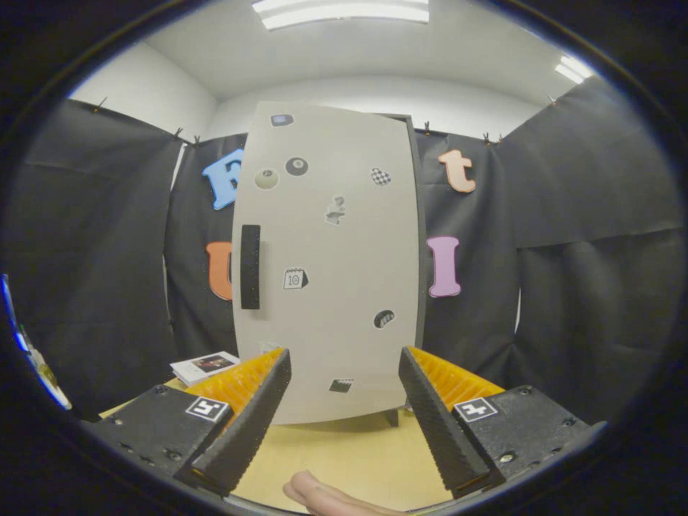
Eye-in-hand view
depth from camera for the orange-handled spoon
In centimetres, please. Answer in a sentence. I can't answer that: there isn't an orange-handled spoon in the photo.
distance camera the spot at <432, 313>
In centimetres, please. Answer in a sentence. Looking through the camera, the spot at <432, 313> is about 92.5 cm away.
